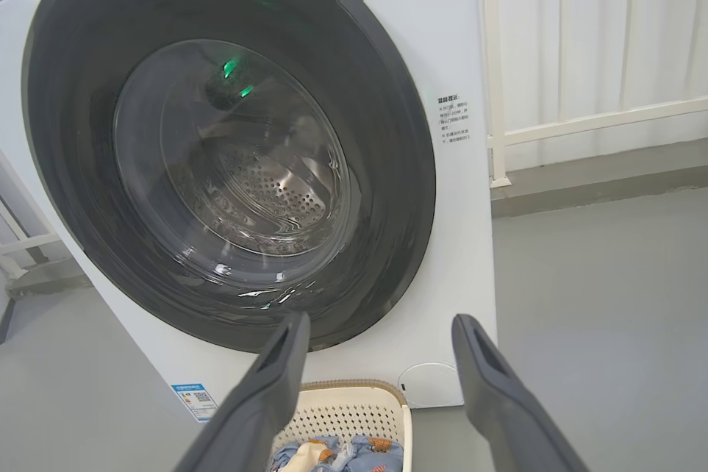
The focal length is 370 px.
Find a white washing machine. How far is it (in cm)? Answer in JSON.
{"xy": [240, 138], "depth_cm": 45.5}
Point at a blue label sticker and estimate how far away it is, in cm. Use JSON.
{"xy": [194, 395], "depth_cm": 65.5}
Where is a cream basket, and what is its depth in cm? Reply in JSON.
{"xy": [348, 409], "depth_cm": 56.9}
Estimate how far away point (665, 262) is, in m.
0.809
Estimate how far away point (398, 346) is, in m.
0.539
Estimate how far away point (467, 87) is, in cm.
35.2
